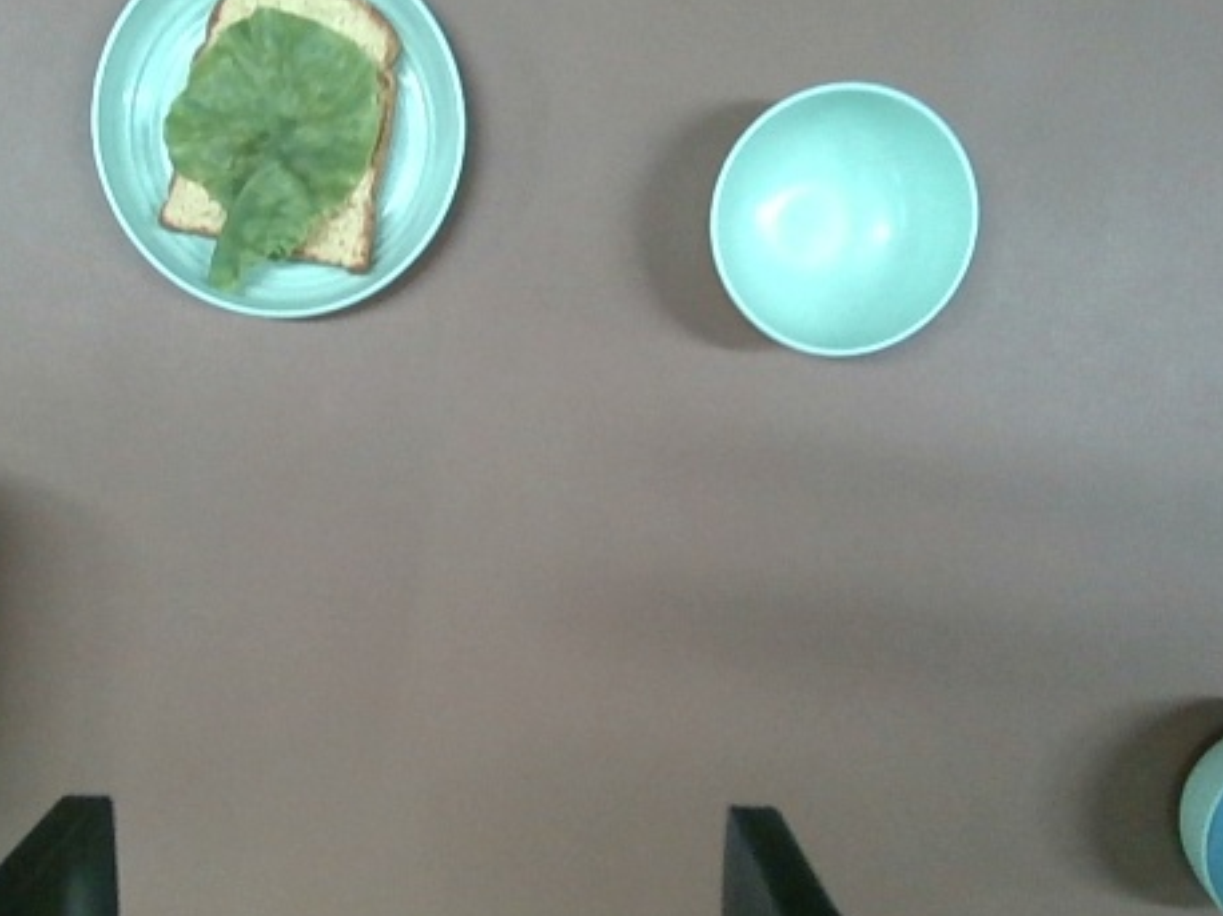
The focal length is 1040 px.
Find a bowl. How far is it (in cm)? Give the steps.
Position in the image: (842, 212)
Edge pixels: (845, 84), (845, 356)
Size in pixels = 356 − 84 = 272 px
Actual size ≈ 13.6 cm
Distance from the camera = focal length × actual size ÷ size in pixels = 1040 × 13.6 ÷ 272 = 52.0 cm
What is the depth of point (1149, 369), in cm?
58.1
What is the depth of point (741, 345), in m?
0.58
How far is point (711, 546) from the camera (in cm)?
60.1
